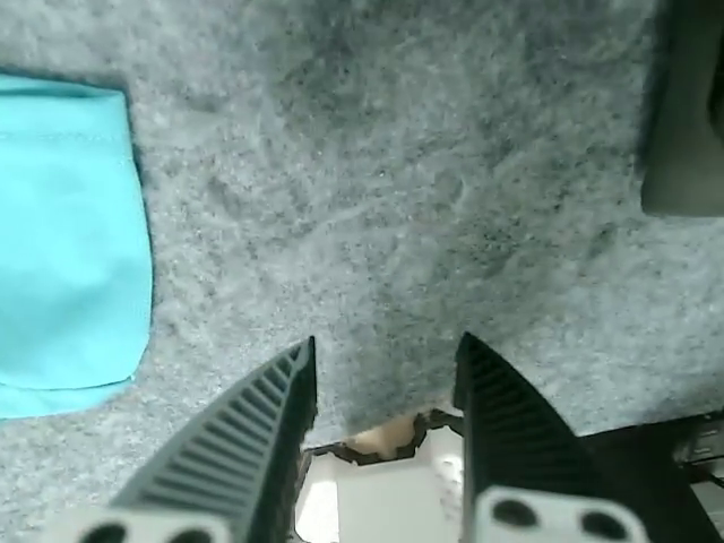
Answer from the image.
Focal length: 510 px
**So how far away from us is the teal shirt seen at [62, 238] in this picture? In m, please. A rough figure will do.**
It's about 0.15 m away.

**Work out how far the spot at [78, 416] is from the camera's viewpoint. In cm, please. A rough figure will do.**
Depth: 21 cm.

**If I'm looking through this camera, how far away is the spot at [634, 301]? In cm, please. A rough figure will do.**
Roughly 20 cm.

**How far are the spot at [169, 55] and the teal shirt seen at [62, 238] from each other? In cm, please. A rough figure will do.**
6 cm or so.

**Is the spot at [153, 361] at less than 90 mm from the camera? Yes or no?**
No.

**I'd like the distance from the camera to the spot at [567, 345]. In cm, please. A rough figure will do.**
Roughly 21 cm from the viewpoint.

